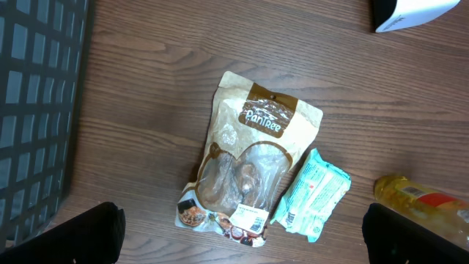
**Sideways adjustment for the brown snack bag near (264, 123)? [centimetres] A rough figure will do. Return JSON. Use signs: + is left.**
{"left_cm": -4}

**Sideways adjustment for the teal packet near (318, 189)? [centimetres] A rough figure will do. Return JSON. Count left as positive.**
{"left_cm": -12}

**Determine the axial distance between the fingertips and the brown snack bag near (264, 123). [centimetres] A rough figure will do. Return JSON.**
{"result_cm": 24}

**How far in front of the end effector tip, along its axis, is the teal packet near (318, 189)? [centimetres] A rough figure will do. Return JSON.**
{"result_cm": 20}

